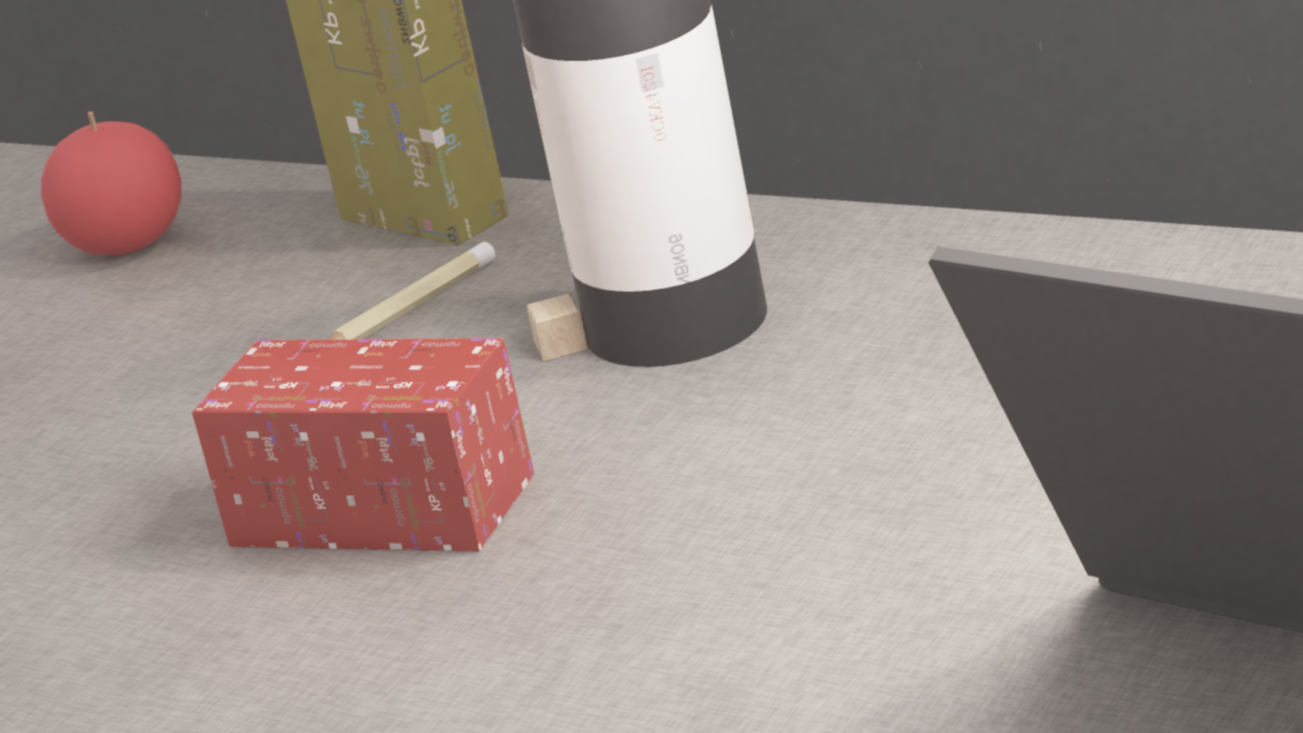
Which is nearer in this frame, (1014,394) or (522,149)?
(1014,394)

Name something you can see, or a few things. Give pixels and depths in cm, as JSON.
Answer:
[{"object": "pencil", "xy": [416, 293], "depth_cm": 162.4}, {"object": "box", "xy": [366, 444], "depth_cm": 138.4}]

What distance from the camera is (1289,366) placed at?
108.6cm

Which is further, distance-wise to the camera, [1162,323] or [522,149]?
[522,149]

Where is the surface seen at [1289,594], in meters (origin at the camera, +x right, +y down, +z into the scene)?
(0.236, 0.084, 1.204)

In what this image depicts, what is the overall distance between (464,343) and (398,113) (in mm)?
283

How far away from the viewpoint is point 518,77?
1973 millimetres

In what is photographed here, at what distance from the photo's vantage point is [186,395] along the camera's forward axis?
62.42 inches

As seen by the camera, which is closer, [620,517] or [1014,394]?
[1014,394]

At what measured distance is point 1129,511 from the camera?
3.988ft

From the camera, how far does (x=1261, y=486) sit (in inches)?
45.47

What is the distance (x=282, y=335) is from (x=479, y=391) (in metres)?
0.26

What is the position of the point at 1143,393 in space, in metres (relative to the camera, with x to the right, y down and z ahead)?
(0.173, 0.009, 1.146)

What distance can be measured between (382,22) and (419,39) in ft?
0.07

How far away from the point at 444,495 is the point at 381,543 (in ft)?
0.14

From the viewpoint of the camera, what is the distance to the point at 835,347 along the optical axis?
150.4cm

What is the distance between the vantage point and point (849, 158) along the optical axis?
1.88 m

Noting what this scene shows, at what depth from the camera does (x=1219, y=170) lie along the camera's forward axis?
5.756 ft
